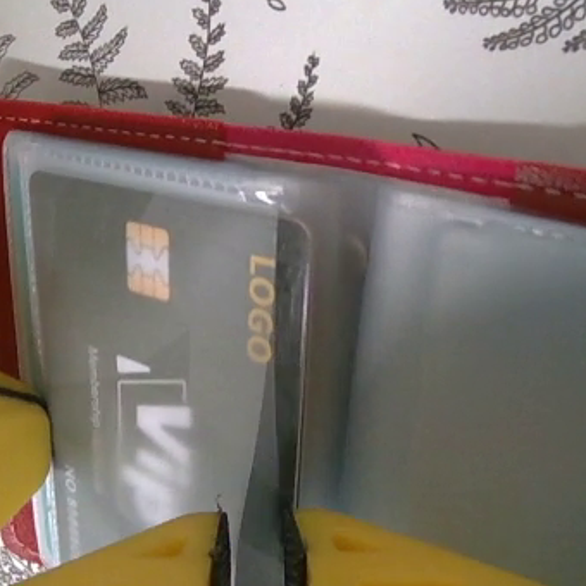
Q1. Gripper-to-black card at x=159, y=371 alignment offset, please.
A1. left 1.6 cm; up 0.9 cm

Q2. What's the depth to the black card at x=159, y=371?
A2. 11.6 cm

